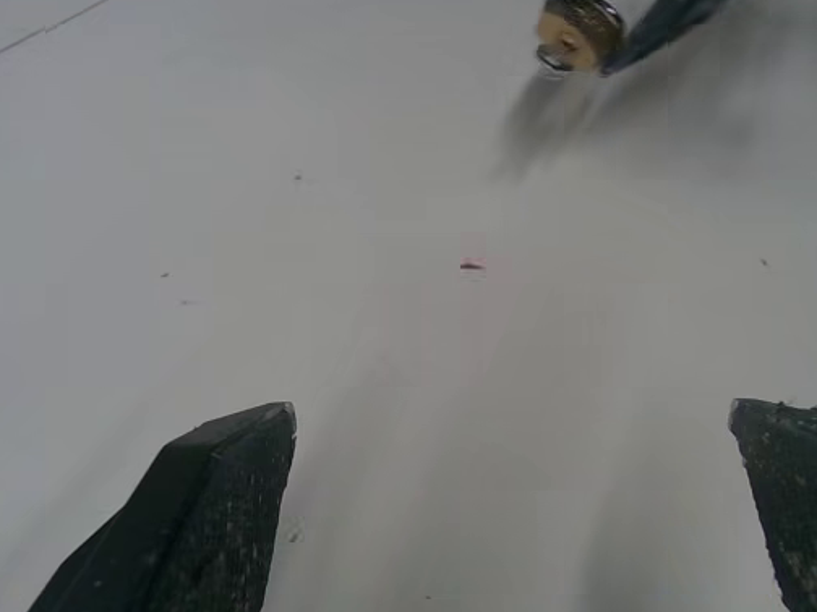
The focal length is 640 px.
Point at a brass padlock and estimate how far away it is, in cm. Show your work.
Position in the image: (581, 29)
Edges: (538, 34), (623, 34)
Span in the image = 623 − 538 = 85 px
True span ≈ 2.9 cm
Depth = focal length × true span ÷ span in the image = 640 × 2.9 ÷ 85 = 21.8 cm
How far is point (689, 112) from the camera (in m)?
0.243
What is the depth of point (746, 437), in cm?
9.9
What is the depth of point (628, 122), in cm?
23.8
